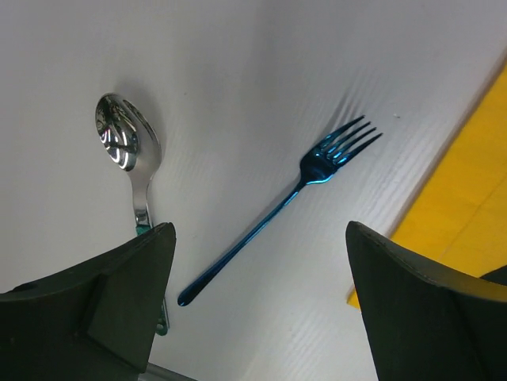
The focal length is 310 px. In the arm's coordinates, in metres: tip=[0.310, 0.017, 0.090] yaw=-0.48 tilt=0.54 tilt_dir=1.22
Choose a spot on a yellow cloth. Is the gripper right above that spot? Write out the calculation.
Yellow cloth: pixel (455, 224)
Spot straight below the gripper: (268, 182)
Error right in the picture ≈ 0.131 m
Error up in the picture ≈ -0.028 m
Picture right, in the arm's axes = (cos(yaw), sin(yaw)) = (cos(-0.48), sin(-0.48)) = (0.887, -0.462)
Picture up, in the arm's axes = (-sin(yaw), cos(yaw)) = (0.462, 0.887)
Move = error right * picture right + error up * picture up = 0.131 * (0.887, -0.462) + (-0.028) * (0.462, 0.887) = (0.103, -0.085) m
Target = tip + move = (0.310, 0.017) + (0.103, -0.085) = (0.413, -0.068) m
Length of the move = sqrt(0.103^2 + (-0.085)^2) = 0.134 m
Lined up (within 0.02 m)? 0.134 >= 0.02, so no
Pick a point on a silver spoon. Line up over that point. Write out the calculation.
Silver spoon: pixel (129, 139)
Spot straight below the gripper: (268, 182)
Error right in the picture ≈ -0.089 m
Error up in the picture ≈ 0.035 m
Picture right, in the arm's axes = (cos(yaw), sin(yaw)) = (cos(-0.48), sin(-0.48)) = (0.887, -0.462)
Picture up, in the arm's axes = (-sin(yaw), cos(yaw)) = (0.462, 0.887)
Move = error right * picture right + error up * picture up = -0.089 * (0.887, -0.462) + 0.035 * (0.462, 0.887) = (-0.063, 0.072) m
Target = tip + move = (0.310, 0.017) + (-0.063, 0.072) = (0.247, 0.089) m
Length of the move = sqrt((-0.063)^2 + 0.072^2) = 0.096 m
Lined up before the move (within 0.02 m)? 0.096 >= 0.02, so no
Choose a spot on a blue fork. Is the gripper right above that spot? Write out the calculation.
Blue fork: pixel (329, 154)
Spot straight below the gripper: (268, 182)
Error right in the picture ≈ 0.041 m
Error up in the picture ≈ 0.021 m
Picture right, in the arm's axes = (cos(yaw), sin(yaw)) = (cos(-0.48), sin(-0.48)) = (0.887, -0.462)
Picture up, in the arm's axes = (-sin(yaw), cos(yaw)) = (0.462, 0.887)
Move = error right * picture right + error up * picture up = 0.041 * (0.887, -0.462) + 0.021 * (0.462, 0.887) = (0.046, 0.000) m
Target = tip + move = (0.310, 0.017) + (0.046, 0.000) = (0.356, 0.017) m
Length of the move = sqrt(0.046^2 + 0.000^2) = 0.046 m
Lined up (within 0.02 m)? 0.046 >= 0.02, so no
